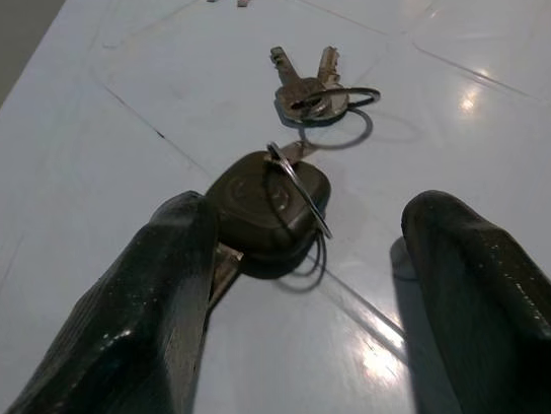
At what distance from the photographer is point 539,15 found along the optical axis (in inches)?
7.40

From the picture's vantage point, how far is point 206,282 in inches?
3.79

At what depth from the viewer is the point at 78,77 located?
0.178 metres

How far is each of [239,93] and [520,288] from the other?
0.407 feet

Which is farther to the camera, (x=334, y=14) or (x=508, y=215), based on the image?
(x=334, y=14)

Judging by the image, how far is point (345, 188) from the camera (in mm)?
125

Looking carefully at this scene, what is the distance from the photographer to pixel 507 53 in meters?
0.168

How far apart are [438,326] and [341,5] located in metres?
0.171

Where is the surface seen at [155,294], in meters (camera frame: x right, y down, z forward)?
(-0.019, 0.014, 0.065)

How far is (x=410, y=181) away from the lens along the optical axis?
0.411 ft

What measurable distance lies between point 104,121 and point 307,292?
0.339 ft

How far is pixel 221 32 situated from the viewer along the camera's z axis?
19.3 cm

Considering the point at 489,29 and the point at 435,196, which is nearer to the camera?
the point at 435,196

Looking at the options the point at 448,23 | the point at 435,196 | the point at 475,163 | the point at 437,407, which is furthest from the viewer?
the point at 448,23

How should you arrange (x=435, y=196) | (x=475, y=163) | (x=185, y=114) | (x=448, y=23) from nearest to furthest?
1. (x=435, y=196)
2. (x=475, y=163)
3. (x=185, y=114)
4. (x=448, y=23)

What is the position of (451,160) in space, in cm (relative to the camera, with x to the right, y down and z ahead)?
(5.7, -1.5, 13.0)

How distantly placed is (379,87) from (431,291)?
9.1cm

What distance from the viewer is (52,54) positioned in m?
0.193

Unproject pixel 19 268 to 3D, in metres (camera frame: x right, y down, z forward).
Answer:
(-0.070, 0.017, 0.116)

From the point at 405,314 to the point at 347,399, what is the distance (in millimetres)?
25

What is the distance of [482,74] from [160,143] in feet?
0.419

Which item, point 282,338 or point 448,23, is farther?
point 448,23

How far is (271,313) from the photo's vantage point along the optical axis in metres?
0.102
